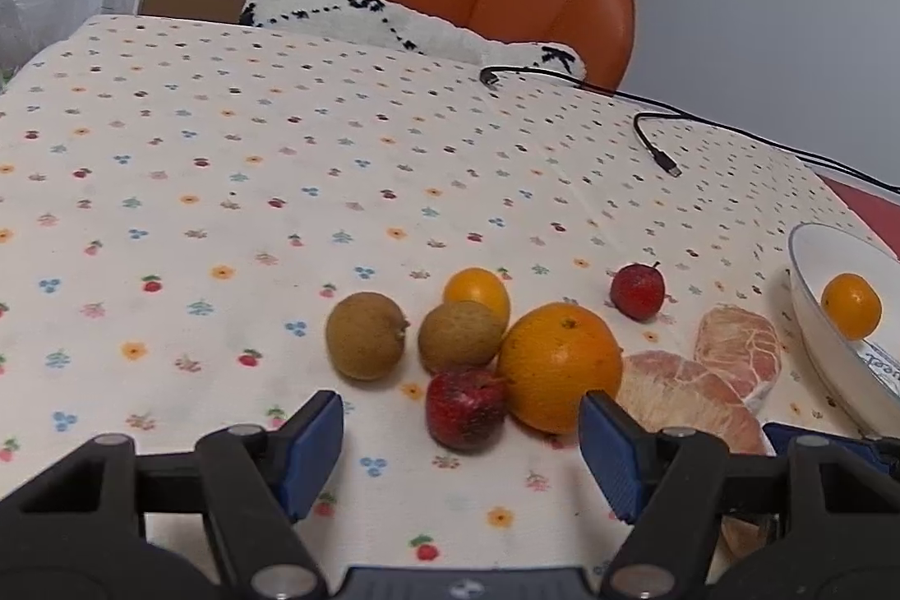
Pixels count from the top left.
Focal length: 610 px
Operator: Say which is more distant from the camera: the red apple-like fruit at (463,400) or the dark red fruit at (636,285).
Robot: the dark red fruit
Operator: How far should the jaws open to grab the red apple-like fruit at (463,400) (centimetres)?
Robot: roughly 2.4 cm
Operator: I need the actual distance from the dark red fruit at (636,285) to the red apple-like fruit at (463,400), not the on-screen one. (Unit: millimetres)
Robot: roughly 120 mm
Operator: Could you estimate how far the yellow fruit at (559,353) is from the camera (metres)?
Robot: roughly 0.185 m
